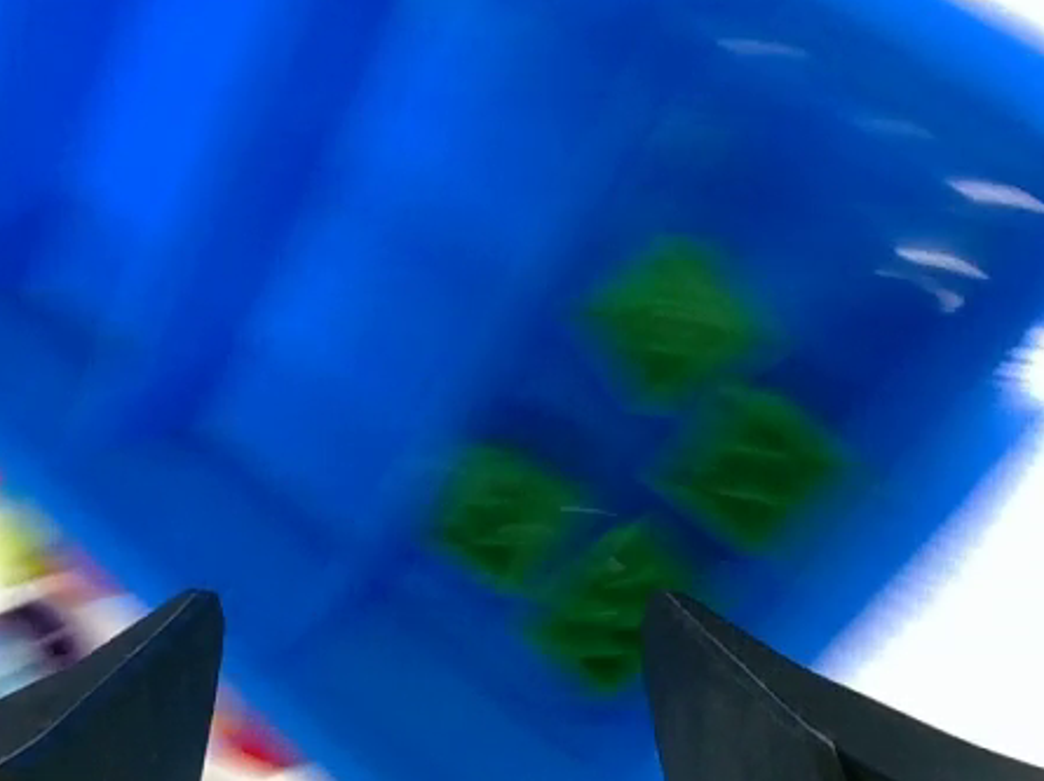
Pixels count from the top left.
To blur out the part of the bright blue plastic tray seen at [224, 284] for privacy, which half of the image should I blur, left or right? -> Left
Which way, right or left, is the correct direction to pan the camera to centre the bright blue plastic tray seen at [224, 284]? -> Left
